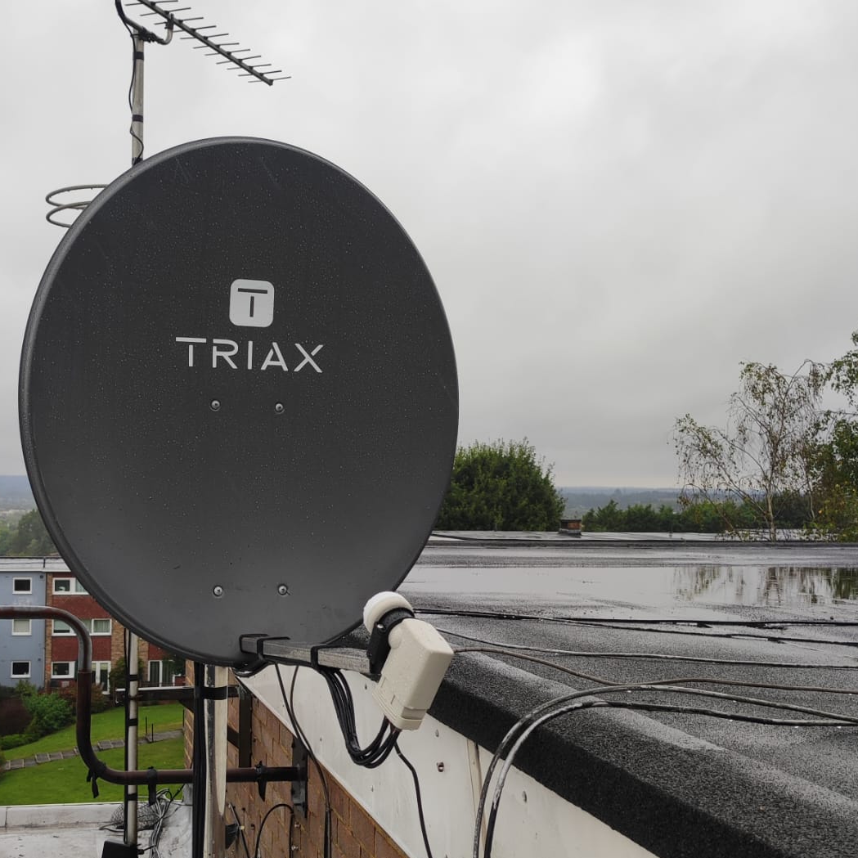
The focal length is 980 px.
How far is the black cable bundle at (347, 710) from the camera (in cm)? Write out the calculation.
Opposite edges: (316, 668), (394, 747)
True size ≈ 16.6 cm
Size in the image = √((394 - 316)² + (747 - 668)²) = 111 px
Depth = focal length · true size / size in the image = 980 · 16.6 / 111 = 146.6 cm
